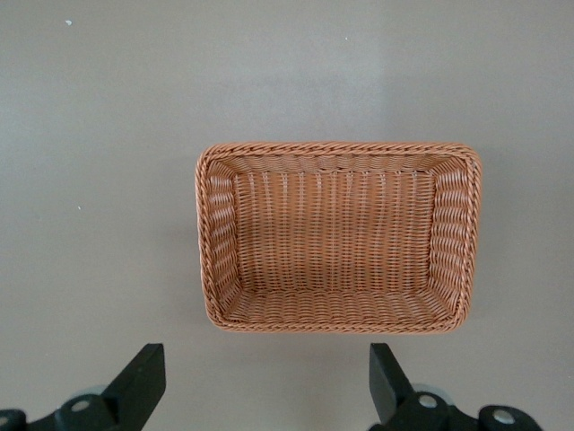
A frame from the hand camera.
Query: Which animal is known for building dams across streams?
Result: The beaver
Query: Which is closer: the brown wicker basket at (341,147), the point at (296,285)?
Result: That would be the brown wicker basket at (341,147).
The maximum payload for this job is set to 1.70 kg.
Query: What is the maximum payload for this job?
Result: 1.70 kg
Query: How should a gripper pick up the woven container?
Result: Grip one of its walls at the rim gently and lift slowly, so the weave isn't crushed.
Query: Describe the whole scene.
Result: An empty brown woven basket with a rectangular shape and rounded corners sits on a plain grey surface. Two black gripper fingers reach in from the bottom left and bottom right of the view. Nothing else of note is on the surface apart from a few tiny pale specks.
